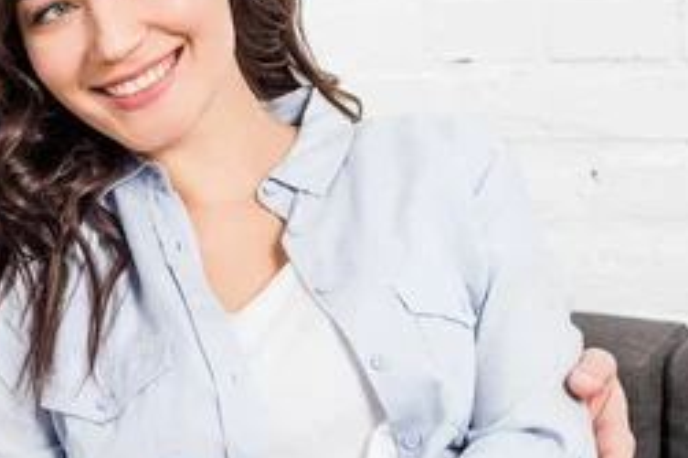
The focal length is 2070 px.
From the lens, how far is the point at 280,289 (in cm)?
179

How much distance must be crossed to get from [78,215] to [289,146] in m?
0.21

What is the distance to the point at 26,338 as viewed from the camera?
1773 millimetres

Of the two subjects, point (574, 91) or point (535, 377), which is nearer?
point (535, 377)

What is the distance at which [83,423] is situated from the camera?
5.68 feet

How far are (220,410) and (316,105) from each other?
34 cm

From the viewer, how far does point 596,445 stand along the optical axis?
182 cm

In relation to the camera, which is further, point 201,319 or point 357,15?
point 357,15

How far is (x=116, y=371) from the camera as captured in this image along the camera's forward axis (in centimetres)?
175

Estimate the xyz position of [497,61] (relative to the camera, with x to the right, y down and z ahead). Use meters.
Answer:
(0.19, -0.21, 2.61)

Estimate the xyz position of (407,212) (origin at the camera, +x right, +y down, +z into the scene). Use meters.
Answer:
(0.05, -0.01, 1.81)

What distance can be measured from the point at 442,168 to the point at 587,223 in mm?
834

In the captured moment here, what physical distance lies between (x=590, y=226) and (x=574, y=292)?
96 millimetres

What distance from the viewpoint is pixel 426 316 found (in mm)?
1762

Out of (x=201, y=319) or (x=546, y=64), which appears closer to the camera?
(x=201, y=319)

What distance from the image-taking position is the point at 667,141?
2.58 metres

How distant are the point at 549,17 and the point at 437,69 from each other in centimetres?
16

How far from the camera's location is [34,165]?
1.85 m

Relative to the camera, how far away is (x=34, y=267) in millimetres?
1811

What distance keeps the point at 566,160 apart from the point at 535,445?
943 mm

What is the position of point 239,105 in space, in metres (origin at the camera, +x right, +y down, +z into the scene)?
(-0.09, -0.11, 1.88)
